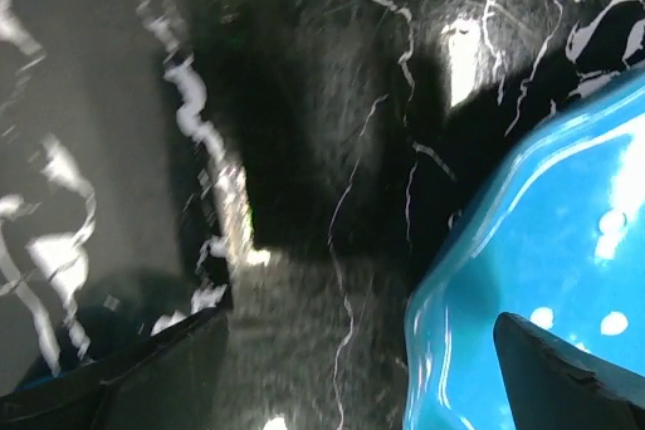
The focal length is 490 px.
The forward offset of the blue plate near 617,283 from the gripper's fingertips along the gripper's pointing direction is 1.4 cm.
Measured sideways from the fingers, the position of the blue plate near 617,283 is 8.2 cm to the right.
